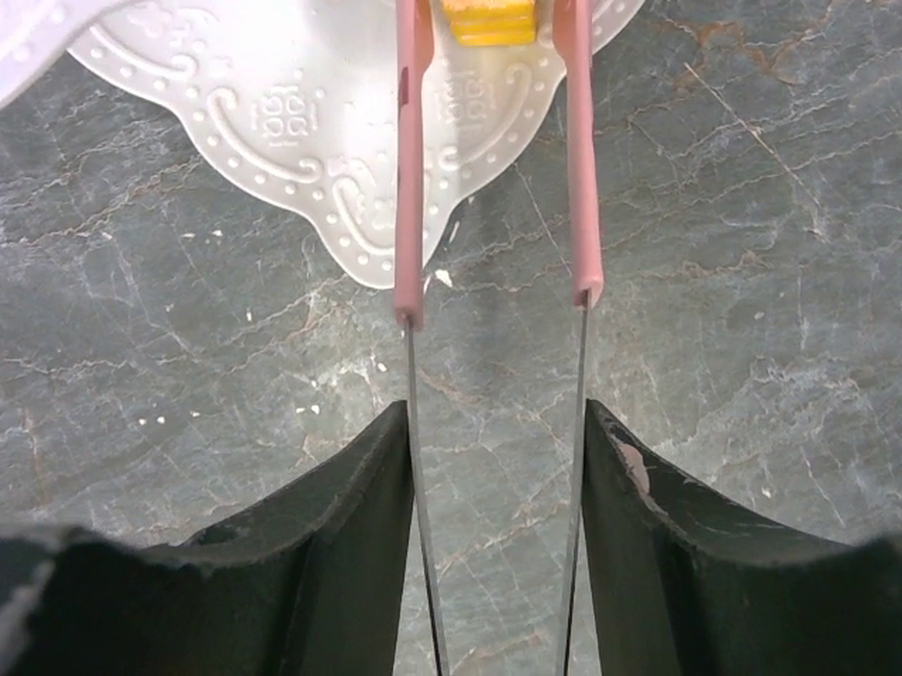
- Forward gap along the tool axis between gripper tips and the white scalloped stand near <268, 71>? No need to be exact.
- The white scalloped stand near <268, 71> is 0.12 m ahead.
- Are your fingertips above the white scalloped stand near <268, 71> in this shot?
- No.
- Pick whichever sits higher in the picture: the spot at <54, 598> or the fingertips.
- In the picture, the fingertips appear higher than the spot at <54, 598>.
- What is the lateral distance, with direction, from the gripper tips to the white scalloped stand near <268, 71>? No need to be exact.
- Should be 0.08 m to the left.
